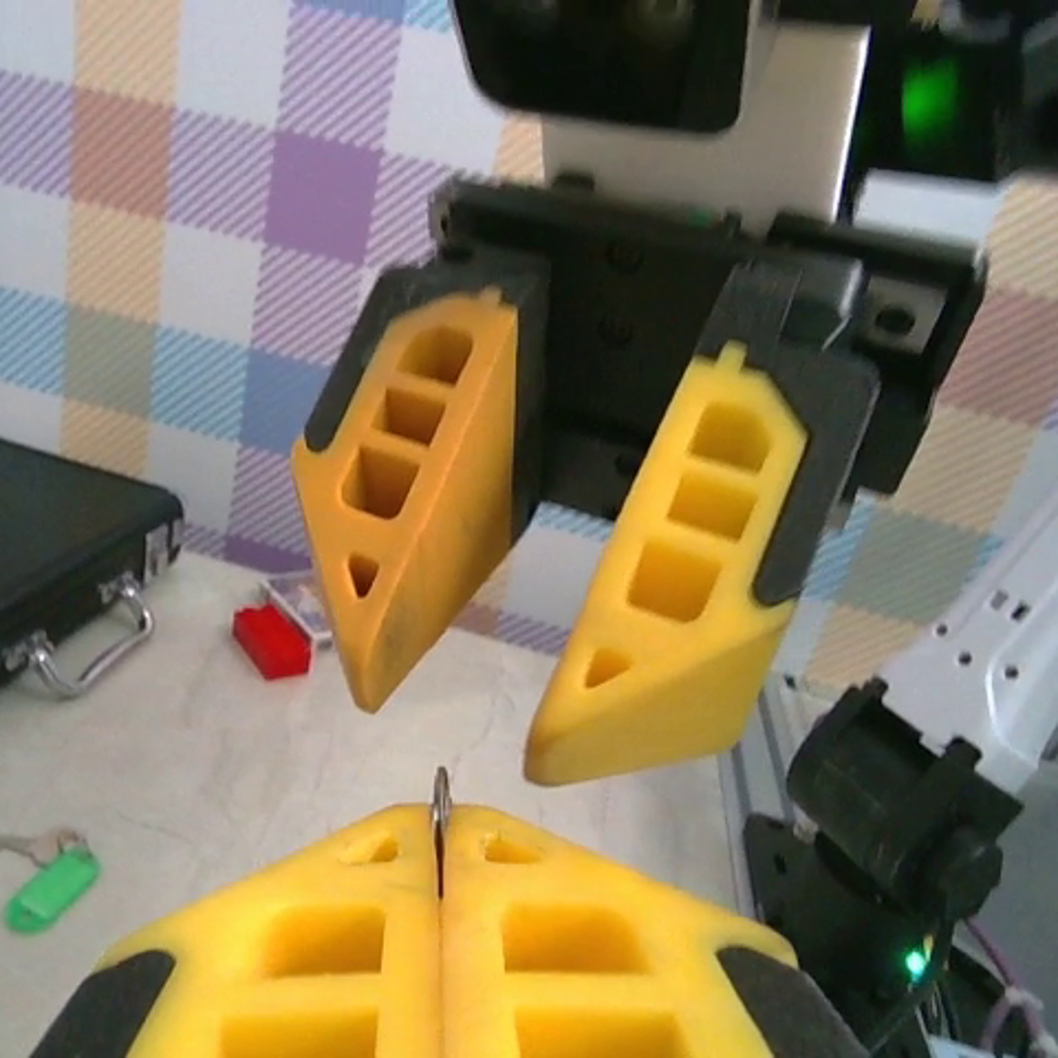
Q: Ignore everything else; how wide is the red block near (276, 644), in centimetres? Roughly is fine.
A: Approximately 4 centimetres
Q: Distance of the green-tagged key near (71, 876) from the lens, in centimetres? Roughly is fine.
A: Approximately 40 centimetres
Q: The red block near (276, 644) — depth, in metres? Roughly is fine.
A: Approximately 0.59 metres
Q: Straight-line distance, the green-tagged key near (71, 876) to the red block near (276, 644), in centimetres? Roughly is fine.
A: Approximately 22 centimetres
